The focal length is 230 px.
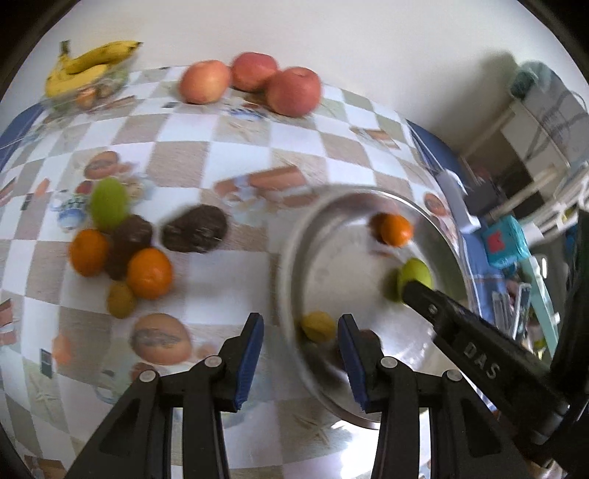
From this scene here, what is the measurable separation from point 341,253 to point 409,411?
0.173 m

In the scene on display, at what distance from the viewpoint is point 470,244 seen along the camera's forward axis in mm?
302

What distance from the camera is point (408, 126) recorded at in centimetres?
37.6

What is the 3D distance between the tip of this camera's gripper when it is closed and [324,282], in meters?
0.073

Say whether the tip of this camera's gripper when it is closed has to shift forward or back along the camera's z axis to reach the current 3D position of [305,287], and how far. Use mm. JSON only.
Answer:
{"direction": "forward", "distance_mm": 58}

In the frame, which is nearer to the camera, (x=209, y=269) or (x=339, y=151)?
(x=209, y=269)

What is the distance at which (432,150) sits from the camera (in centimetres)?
39.7

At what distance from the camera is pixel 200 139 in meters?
0.207

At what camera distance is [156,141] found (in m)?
0.191

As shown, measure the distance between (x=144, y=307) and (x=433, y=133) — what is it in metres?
0.677

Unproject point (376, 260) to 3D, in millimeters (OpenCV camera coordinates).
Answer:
(82, 2, 228)

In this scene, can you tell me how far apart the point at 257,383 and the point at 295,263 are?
0.097 m

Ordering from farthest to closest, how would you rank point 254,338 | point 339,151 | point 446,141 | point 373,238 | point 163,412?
point 446,141 → point 339,151 → point 373,238 → point 254,338 → point 163,412

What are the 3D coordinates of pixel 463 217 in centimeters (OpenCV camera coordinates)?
(28.0, -7.1, 30.5)

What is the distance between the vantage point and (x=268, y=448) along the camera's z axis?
131 mm

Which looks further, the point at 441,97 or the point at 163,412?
the point at 441,97

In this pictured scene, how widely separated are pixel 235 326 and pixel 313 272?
0.263 feet

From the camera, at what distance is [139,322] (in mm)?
138

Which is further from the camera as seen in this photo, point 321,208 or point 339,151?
point 339,151

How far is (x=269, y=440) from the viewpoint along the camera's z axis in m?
0.134

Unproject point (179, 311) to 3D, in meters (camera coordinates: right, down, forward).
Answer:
(-0.090, 0.040, 0.153)

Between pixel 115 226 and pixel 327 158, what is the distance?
0.232 meters

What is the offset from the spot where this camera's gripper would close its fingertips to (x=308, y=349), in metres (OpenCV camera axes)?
(0.008, 0.036, 0.037)

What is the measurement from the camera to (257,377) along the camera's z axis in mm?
153

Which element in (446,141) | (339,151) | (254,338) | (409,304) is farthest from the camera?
(446,141)

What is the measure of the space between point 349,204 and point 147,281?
0.189 metres

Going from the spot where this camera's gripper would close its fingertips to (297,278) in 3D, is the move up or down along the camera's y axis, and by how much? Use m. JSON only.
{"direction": "up", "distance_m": 0.019}
